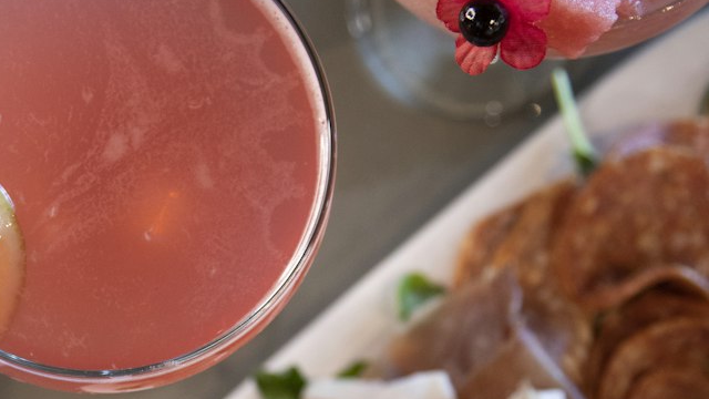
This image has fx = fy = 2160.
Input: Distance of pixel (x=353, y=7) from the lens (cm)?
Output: 63.8 cm
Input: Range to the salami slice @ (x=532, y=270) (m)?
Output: 0.603 m
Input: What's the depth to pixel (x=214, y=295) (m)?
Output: 0.475 m
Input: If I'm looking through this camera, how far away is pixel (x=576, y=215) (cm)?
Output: 60.0 cm
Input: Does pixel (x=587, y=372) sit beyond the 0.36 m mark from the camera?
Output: yep
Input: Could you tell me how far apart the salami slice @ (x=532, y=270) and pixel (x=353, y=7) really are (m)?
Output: 0.098 m
